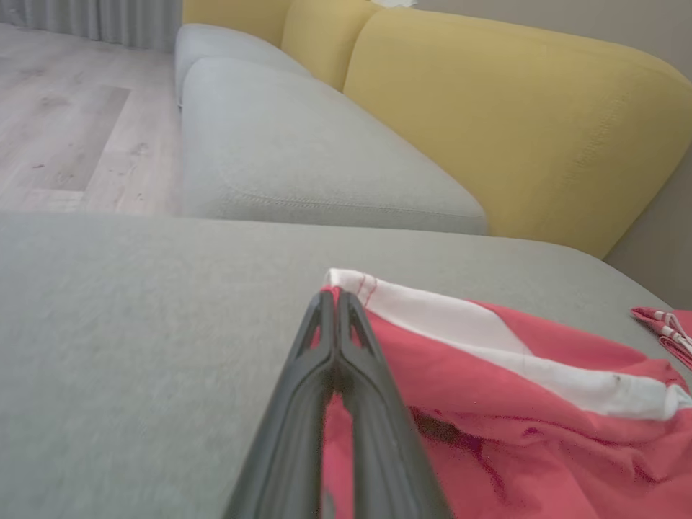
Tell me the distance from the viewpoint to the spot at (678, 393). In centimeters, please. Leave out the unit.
22.1

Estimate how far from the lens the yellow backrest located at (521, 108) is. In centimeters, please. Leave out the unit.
72.2

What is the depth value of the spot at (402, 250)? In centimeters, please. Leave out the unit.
38.9

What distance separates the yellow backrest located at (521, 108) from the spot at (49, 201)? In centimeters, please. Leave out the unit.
115.8

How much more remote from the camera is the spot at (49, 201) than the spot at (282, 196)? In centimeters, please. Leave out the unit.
36.6

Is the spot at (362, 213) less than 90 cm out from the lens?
yes

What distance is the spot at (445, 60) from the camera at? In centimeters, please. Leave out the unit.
93.8

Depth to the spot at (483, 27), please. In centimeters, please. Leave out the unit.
86.9

